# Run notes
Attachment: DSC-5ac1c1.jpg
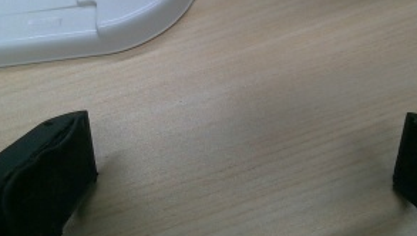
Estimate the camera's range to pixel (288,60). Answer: about 11.7 cm
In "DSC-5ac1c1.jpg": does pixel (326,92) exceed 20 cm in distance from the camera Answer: no
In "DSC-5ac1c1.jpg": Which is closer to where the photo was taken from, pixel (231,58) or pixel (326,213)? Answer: pixel (326,213)
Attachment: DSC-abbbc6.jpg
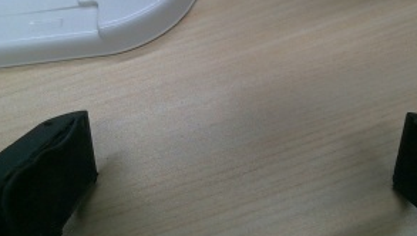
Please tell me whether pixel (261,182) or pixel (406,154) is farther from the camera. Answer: pixel (261,182)
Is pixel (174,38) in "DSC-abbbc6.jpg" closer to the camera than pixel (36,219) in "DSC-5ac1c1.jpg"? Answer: no
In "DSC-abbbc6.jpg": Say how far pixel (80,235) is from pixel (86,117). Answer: about 3.9 cm
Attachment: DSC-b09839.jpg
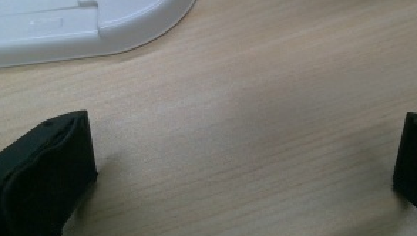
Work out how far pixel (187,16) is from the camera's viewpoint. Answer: about 12.7 cm
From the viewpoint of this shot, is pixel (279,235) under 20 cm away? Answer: yes
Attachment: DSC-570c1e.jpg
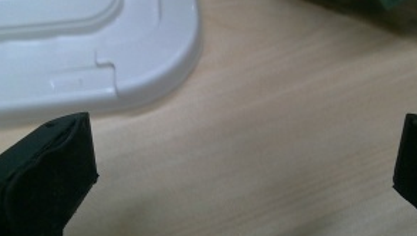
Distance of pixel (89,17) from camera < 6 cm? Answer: no
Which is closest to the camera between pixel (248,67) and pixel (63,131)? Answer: pixel (63,131)
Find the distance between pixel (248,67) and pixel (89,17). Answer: about 7.5 cm
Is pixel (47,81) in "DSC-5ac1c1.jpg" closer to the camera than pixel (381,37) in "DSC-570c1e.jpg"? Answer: yes
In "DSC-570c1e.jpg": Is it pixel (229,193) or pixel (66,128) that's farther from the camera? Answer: pixel (229,193)
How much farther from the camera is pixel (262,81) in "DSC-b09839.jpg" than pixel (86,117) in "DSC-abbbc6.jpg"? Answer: 3.2 cm
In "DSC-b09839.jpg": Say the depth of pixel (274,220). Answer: about 9.5 cm
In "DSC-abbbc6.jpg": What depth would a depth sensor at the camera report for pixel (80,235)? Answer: about 9.5 cm
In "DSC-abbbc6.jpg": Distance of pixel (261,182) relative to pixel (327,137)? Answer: about 2.8 cm
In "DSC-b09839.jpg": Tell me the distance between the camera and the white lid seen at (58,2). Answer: about 11.9 cm
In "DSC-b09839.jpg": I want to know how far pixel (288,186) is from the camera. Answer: about 9.9 cm
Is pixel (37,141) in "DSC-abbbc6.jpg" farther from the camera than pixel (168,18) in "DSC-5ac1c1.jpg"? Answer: no
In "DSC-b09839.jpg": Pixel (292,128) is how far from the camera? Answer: about 10.6 cm
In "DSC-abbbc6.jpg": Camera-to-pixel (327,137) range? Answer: about 10.5 cm
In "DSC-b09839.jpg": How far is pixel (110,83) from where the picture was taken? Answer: about 11.5 cm
